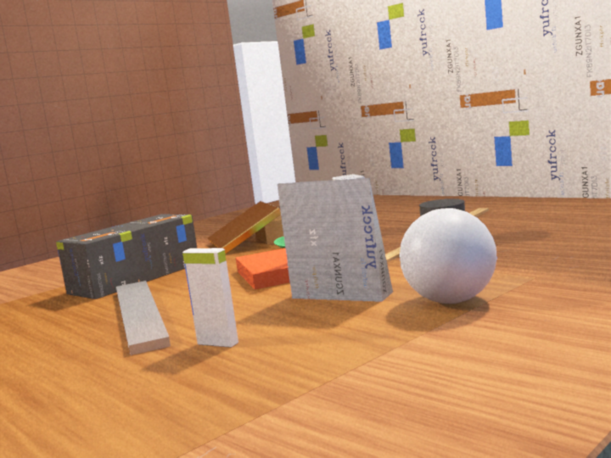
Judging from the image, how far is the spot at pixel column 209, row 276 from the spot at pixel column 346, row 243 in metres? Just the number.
0.121
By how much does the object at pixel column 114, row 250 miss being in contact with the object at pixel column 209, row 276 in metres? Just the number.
0.199
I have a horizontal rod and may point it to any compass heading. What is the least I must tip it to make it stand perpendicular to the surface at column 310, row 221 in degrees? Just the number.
0
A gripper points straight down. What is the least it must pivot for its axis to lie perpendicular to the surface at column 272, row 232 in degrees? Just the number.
90
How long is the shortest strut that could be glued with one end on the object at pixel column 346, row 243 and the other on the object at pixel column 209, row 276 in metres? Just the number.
0.100
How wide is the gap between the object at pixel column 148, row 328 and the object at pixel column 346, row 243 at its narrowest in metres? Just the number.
0.108
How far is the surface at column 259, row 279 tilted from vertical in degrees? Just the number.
0
